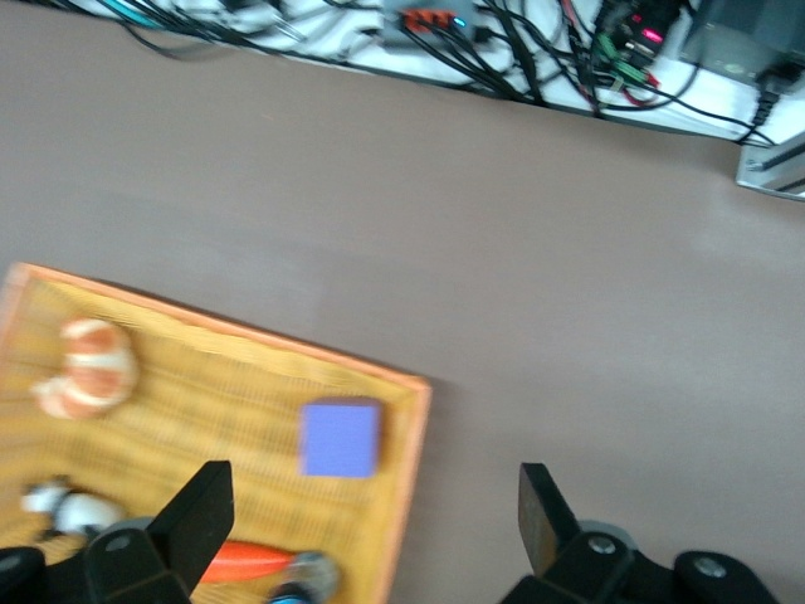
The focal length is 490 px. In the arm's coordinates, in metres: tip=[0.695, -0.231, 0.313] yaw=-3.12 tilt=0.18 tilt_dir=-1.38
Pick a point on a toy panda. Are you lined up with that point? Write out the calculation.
Toy panda: at (77, 512)
Spot straight below the gripper: (405, 406)
Offset right in the picture ~ -0.314 m
Offset up in the picture ~ -0.097 m
Picture right, in the arm's axes = (cos(yaw), sin(yaw)) = (cos(-3.12), sin(-3.12)) = (-1.000, -0.022)
Picture up, in the arm's axes = (-sin(yaw), cos(yaw)) = (0.022, -1.000)
Move = offset right * picture right + offset up * picture up = -0.314 * (-1.000, -0.022) + (-0.097) * (0.022, -1.000) = (0.312, 0.104) m
New position = tip + move = (0.695, -0.231) + (0.312, 0.104) = (1.007, -0.127) m
Distance to move = sqrt(0.312**2 + 0.104**2) = 0.329 m
Lined up (within 0.02 m)? 0.329 >= 0.02, so no
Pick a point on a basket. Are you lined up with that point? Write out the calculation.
Basket: at (222, 390)
Spot straight below the gripper: (405, 406)
Offset right in the picture ~ -0.185 m
Offset up in the picture ~ 0.013 m
Picture right, in the arm's axes = (cos(yaw), sin(yaw)) = (cos(-3.12), sin(-3.12)) = (-1.000, -0.022)
Picture up, in the arm's axes = (-sin(yaw), cos(yaw)) = (0.022, -1.000)
Move = offset right * picture right + offset up * picture up = -0.185 * (-1.000, -0.022) + 0.013 * (0.022, -1.000) = (0.185, -0.009) m
New position = tip + move = (0.695, -0.231) + (0.185, -0.009) = (0.880, -0.240) m
Distance to move = sqrt(0.185**2 + (-0.009)**2) = 0.185 m
Lined up (within 0.02 m)? 0.185 >= 0.02, so no
